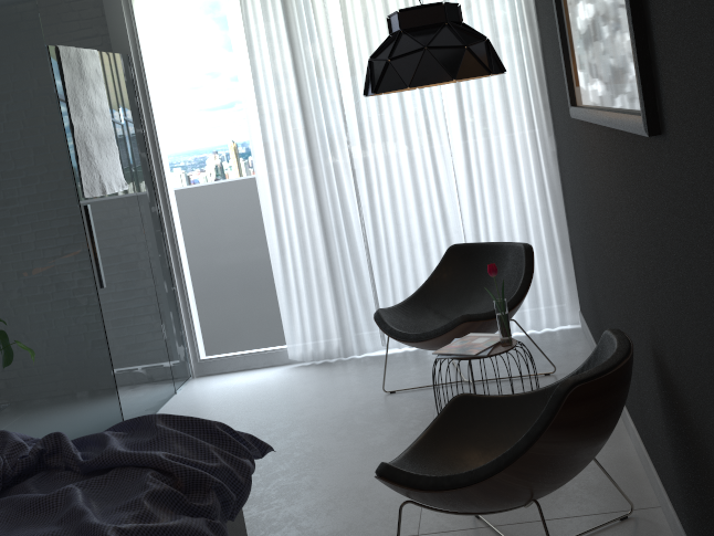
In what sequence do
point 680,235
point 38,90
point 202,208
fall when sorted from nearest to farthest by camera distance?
point 680,235 < point 38,90 < point 202,208

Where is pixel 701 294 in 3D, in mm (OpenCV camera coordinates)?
(756, 58, 2127)

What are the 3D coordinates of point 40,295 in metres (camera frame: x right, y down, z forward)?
(-1.65, 0.14, 5.16)

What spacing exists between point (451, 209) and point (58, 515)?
3.63 metres

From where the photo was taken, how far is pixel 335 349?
20.4 feet

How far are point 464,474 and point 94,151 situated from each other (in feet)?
10.8

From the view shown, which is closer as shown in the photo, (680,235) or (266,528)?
(680,235)

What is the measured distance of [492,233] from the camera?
5982 mm

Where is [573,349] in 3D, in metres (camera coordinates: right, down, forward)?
(1.22, 0.46, 5.50)

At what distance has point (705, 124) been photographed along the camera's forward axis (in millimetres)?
1819

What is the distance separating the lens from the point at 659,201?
248cm

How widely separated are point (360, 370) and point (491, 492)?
10.2 feet

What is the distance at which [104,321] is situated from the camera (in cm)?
515

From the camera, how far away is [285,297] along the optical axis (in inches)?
243

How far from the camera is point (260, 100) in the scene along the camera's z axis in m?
5.94

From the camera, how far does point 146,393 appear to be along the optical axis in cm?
559

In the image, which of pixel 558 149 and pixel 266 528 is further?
pixel 558 149

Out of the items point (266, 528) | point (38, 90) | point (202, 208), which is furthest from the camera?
point (202, 208)

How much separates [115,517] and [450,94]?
12.5ft

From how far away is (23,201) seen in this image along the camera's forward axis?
508 cm

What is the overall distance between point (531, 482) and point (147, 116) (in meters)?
4.14

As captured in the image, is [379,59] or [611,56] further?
[379,59]

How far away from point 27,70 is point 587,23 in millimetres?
2973
